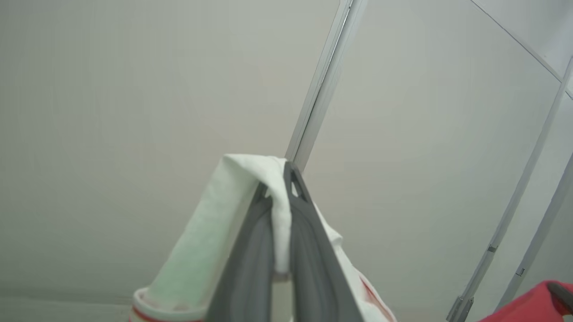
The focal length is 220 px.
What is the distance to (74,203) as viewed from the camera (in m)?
0.46

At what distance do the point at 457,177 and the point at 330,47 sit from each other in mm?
702

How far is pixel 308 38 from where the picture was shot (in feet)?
1.79

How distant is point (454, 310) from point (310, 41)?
135.4cm

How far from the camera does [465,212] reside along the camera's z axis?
886 mm

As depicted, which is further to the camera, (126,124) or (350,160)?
(350,160)

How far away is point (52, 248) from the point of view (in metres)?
0.47

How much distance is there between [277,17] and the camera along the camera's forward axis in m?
0.51

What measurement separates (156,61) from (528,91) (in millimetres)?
1346

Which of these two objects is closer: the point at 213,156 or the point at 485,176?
the point at 213,156

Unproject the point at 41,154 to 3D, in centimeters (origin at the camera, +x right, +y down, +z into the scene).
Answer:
(-50.2, -0.4, 42.4)

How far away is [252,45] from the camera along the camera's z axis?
0.51m

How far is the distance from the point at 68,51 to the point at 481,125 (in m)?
1.24

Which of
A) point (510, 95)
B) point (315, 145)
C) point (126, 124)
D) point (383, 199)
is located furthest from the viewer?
point (510, 95)

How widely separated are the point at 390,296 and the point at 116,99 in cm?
110.1

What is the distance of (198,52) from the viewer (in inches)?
18.80

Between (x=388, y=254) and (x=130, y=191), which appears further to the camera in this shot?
(x=388, y=254)

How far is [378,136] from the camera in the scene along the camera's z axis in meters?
0.67

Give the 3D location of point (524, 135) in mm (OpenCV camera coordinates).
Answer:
(1040, -89, 907)

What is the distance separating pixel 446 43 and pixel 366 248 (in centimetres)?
72.3

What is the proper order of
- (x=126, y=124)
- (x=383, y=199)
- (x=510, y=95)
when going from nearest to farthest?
(x=126, y=124) < (x=383, y=199) < (x=510, y=95)

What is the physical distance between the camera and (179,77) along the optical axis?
1.565ft

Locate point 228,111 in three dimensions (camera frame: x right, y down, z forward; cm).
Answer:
(-13.6, -10.7, 52.4)
